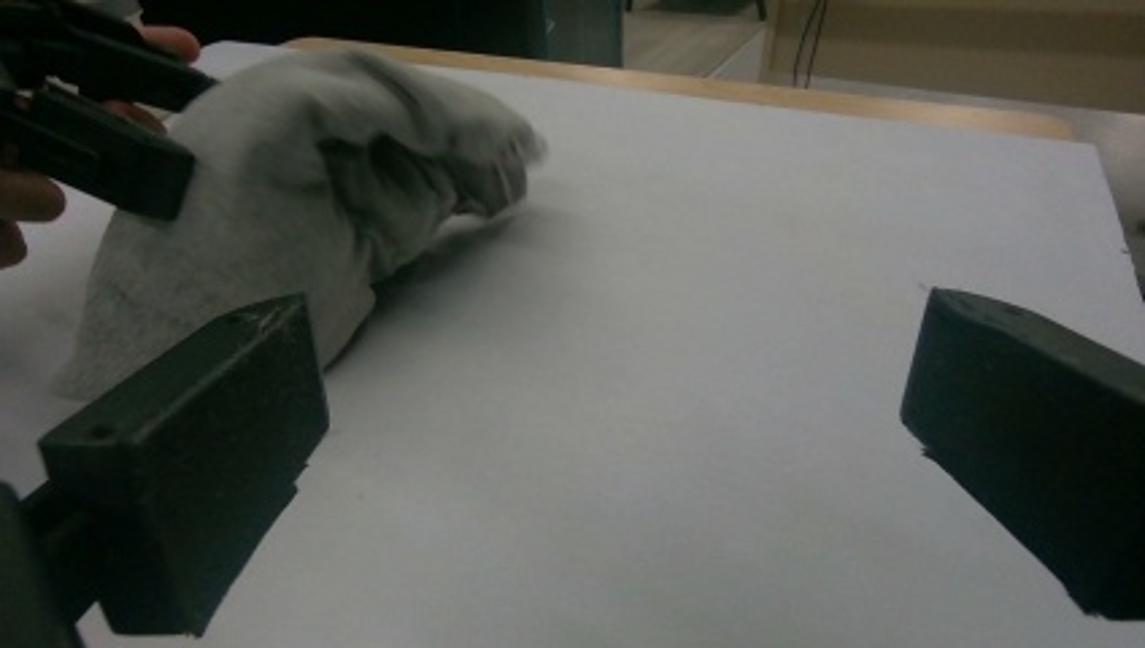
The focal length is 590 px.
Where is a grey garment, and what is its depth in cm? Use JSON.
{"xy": [347, 147], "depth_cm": 22.3}
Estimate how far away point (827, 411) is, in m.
0.209
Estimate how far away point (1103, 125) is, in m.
1.863
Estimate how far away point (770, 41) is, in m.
1.459
